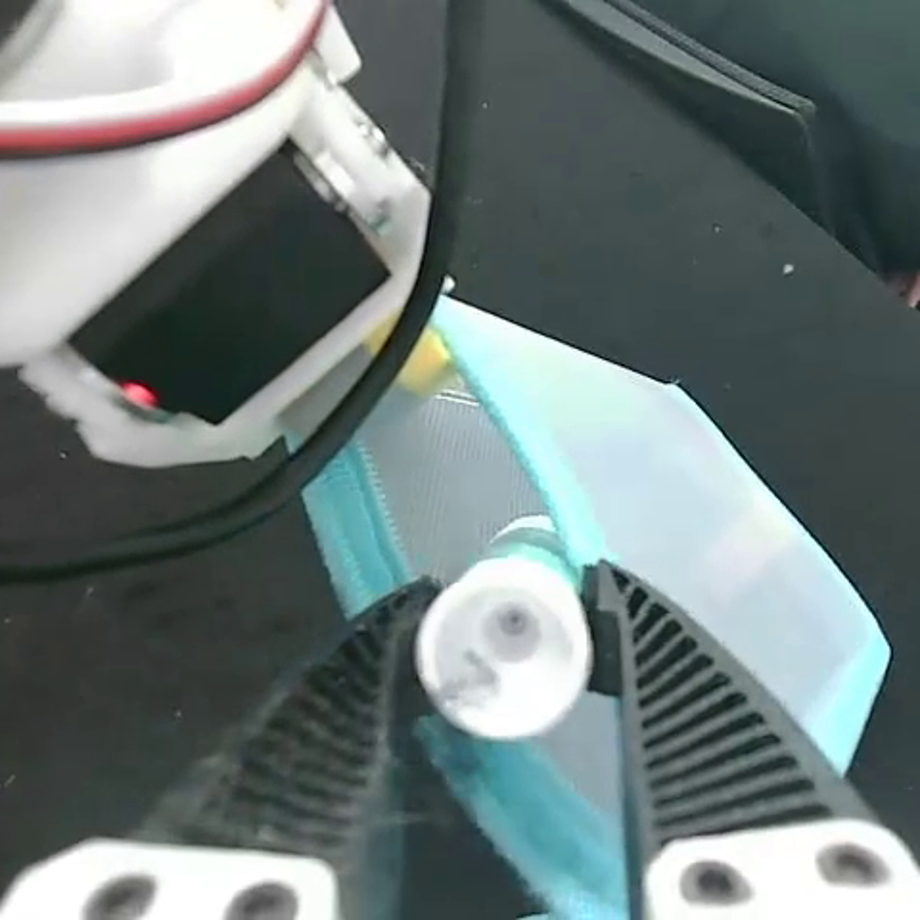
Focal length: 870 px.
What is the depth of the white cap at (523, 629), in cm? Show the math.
Real span: about 2.3 cm
Edge pixels: (450, 717), (565, 580)
Span in pixels = sqrt((565 - 450)^2 + (717 - 580)^2) = 179 px
Depth = focal length * real span / span in pixels = 870 * 2.3 / 179 = 11.2 cm
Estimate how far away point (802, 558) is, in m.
0.29
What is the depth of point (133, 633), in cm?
22.5
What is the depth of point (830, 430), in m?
0.35
